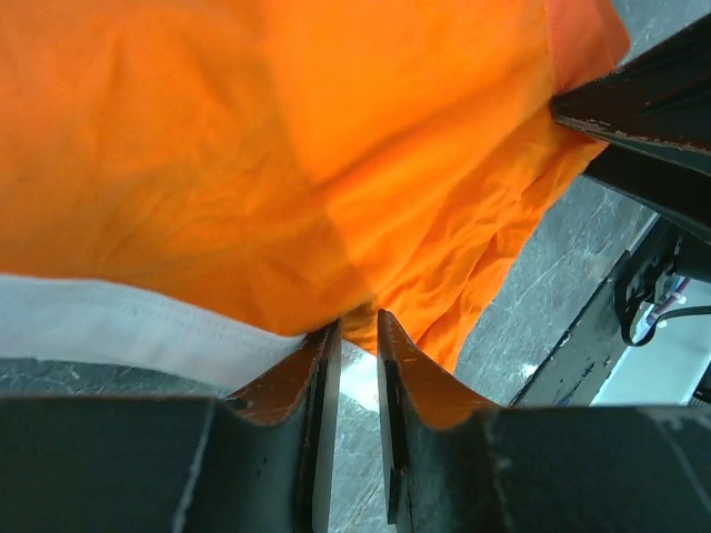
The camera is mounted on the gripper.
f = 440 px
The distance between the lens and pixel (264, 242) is 5 inches.
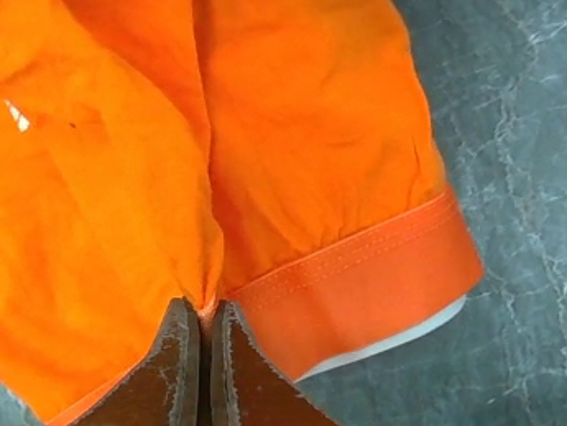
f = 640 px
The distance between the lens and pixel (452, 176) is 9 inches.
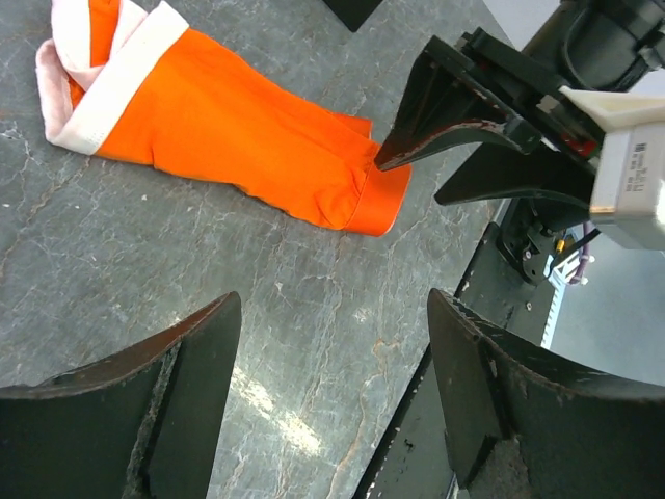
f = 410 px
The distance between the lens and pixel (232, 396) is 9 inches.
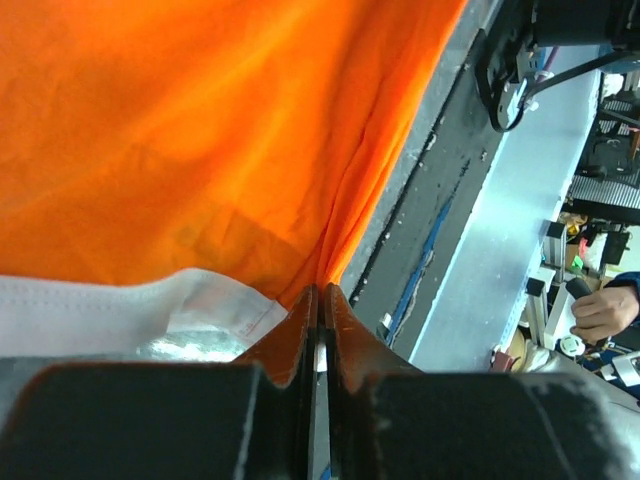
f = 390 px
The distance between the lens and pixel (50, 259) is 4 inches.
